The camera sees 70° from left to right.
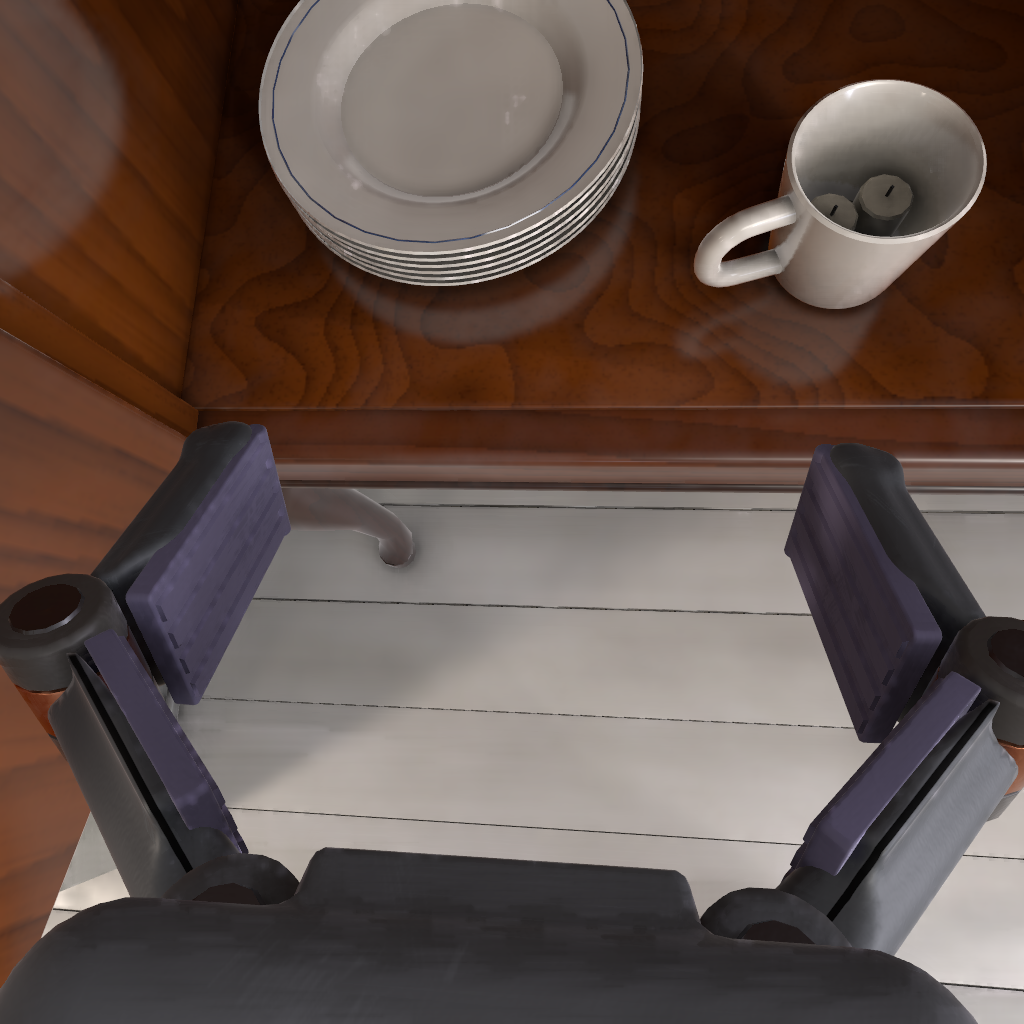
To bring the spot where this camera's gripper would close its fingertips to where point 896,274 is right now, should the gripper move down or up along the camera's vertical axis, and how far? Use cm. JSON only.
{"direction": "up", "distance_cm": 9.4}

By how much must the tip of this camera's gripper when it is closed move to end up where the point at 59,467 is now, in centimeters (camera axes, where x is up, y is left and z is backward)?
(1.0, 16.0, -11.5)

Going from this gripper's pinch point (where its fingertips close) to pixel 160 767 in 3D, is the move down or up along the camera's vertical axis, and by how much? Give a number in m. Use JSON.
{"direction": "down", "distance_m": 0.032}

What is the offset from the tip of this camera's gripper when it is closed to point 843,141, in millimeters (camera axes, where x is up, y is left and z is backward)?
(152, -137, -173)

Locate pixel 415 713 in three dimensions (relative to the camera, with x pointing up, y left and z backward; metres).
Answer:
(-0.203, 0.097, -0.732)

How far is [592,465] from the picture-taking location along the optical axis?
0.339 metres

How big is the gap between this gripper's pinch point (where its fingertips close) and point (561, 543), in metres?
0.620

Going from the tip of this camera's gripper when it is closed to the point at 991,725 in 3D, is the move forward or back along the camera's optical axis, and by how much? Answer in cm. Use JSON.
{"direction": "back", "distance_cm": 5.0}

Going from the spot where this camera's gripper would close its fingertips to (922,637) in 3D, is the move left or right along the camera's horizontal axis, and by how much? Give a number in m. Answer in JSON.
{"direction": "right", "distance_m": 0.048}

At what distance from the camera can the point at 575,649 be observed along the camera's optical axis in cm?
72.9

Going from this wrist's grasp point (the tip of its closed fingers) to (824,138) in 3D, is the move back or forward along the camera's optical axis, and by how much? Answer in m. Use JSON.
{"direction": "forward", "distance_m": 0.168}

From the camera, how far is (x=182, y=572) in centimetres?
10.4

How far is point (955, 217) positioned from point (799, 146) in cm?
6.6

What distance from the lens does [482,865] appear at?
61mm

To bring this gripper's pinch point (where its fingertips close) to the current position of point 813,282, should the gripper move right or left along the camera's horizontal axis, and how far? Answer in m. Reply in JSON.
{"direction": "right", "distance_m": 0.126}

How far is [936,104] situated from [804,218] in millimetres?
68

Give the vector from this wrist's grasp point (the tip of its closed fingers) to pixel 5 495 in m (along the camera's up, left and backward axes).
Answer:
(0.000, 0.166, -0.096)

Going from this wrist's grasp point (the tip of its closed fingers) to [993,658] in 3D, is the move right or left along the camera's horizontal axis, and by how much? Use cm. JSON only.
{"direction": "right", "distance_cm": 5.3}

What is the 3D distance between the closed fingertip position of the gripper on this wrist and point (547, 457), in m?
0.204

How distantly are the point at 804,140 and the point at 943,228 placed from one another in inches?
2.63
